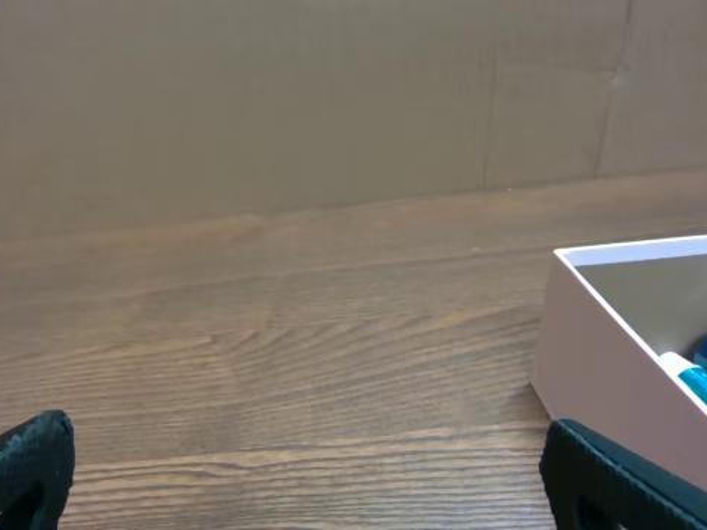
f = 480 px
The scene depth at the brown cardboard wall located at x=252, y=102 is 53.6 cm.
Point x=364, y=402 sits 32.4 cm from the camera.
As for point x=173, y=122 and point x=178, y=489, the farther away is point x=173, y=122.
The distance of point x=653, y=149 from the brown cardboard wall located at x=252, y=102 is about 50.0 cm.
Looking at point x=500, y=383 and point x=170, y=122, the one further back is point x=170, y=122.
The camera sees point x=536, y=111 at a depth of 58.6 cm.
